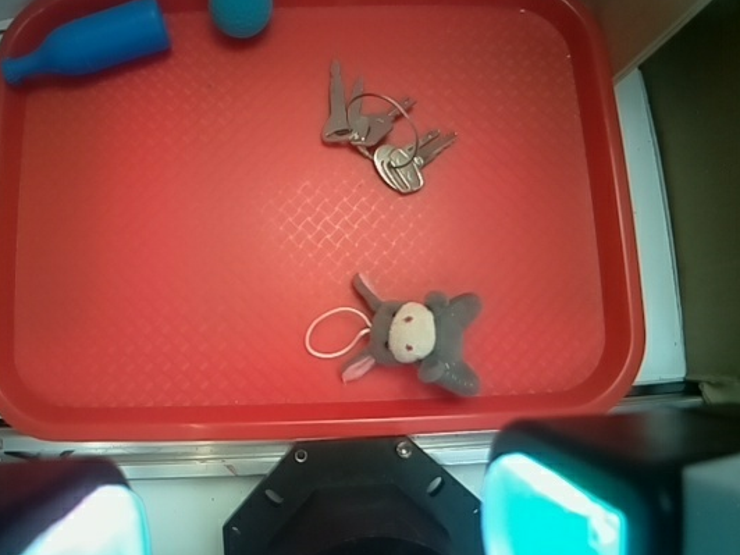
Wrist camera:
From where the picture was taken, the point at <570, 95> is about 34.0 cm away.
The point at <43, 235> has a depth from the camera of 27.4 cm.
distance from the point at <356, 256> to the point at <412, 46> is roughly 15.4 cm
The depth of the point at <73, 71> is 28.5 cm.
